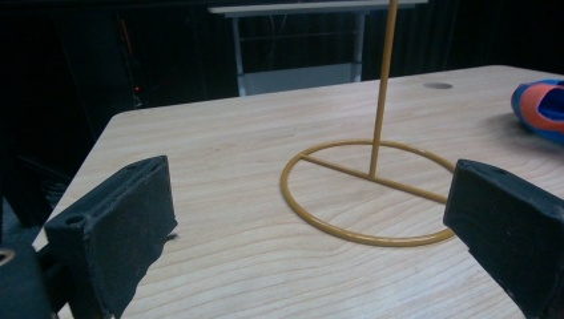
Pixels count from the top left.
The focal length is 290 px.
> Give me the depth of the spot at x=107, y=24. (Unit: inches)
about 43.5 in
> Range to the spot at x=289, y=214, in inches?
about 8.7 in
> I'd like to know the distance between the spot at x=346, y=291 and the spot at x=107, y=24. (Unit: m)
about 1.323 m
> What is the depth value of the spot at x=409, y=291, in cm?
about 15.7 cm
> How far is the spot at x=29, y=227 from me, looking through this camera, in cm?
about 110.4 cm
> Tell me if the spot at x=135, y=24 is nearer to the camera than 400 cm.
yes
